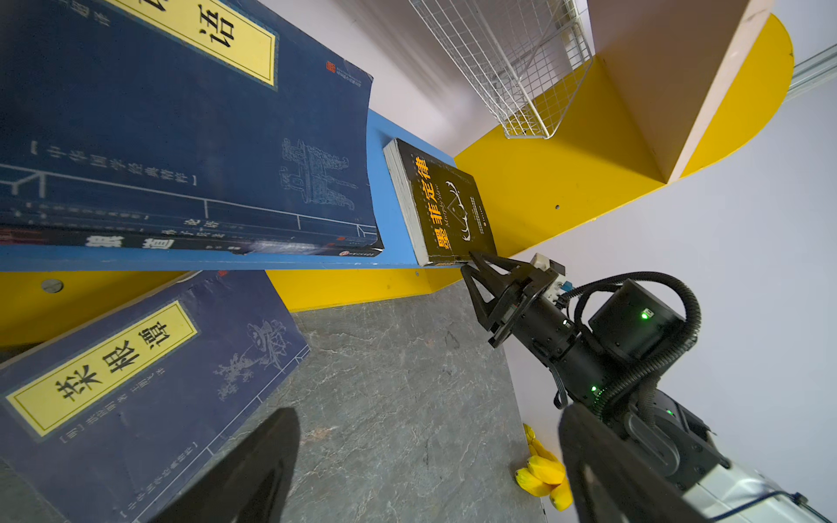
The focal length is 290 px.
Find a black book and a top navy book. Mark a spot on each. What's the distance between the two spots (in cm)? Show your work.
Black book: at (440, 200), depth ≈ 38.6 cm
Top navy book: at (184, 117), depth ≈ 14.3 cm
Gap in the image plane ≈ 13.9 cm
Depth gap = 38.6 − 14.3 = 24.3 cm
Distance = √(gap in the image plane² + depth gap²) = √(13.9² + 24.3²) = 28.0 cm
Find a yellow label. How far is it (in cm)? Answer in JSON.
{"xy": [88, 373], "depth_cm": 19.1}
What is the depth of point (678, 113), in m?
0.235
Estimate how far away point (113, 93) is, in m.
0.123
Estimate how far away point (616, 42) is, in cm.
31.0
